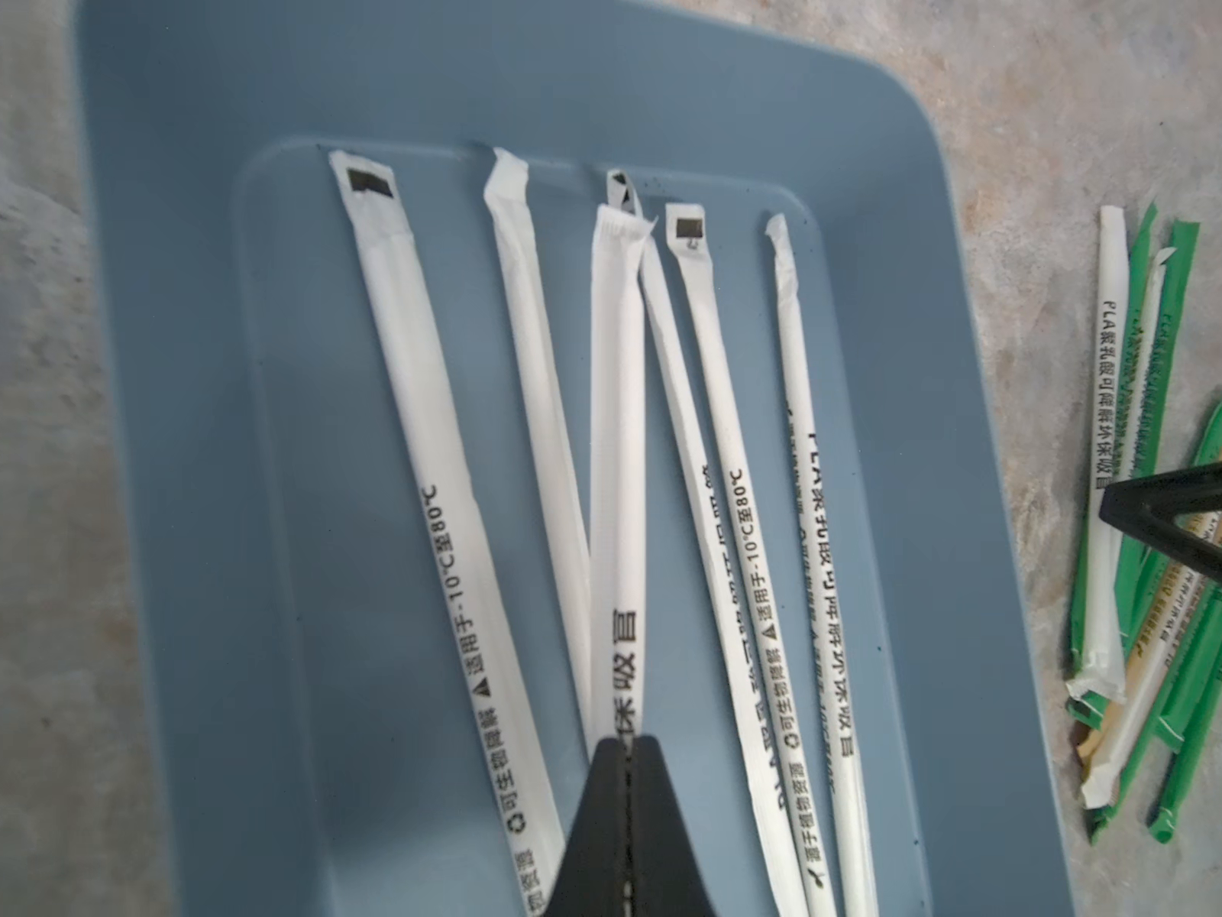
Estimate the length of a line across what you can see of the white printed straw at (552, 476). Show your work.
Physical size ≈ 13.1 cm
Edge pixels: (500, 148), (591, 721)
Apparent size = √((591 - 500)² + (721 - 148)²) = 580 px
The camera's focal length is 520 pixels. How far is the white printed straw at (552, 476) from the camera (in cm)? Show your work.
Distance from the camera = focal length × physical size / apparent size = 520 × 13.1 / 580 = 11.7 cm
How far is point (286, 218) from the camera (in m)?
0.110
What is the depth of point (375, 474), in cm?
11.2
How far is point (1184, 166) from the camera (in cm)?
29.5
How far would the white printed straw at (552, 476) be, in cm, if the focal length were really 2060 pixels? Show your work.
Distance from the camera = focal length × physical size / apparent size = 2060 × 13.1 / 580 = 46.5 cm
